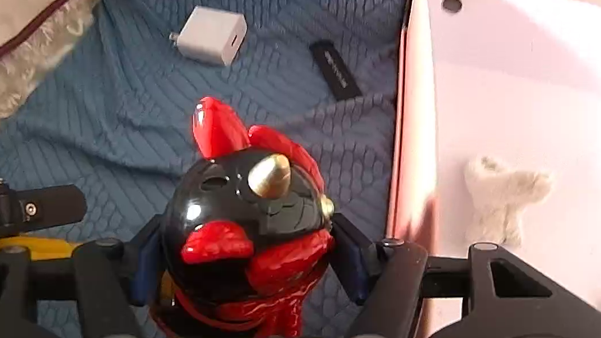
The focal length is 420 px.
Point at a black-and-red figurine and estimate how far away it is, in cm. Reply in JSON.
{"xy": [246, 221], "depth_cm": 10.2}
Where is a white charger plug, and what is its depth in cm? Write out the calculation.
Location: (211, 37)
Endpoints: (181, 30), (242, 41)
Size in pixels = sqrt((242 - 181)**2 + (41 - 30)**2) = 62 px
Real size ~ 6.2 cm
Depth = focal length * real size / size in pixels = 420 * 6.2 / 62 = 42.0 cm
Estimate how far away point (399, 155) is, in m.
0.315
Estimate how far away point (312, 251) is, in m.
0.103
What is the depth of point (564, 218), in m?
0.258
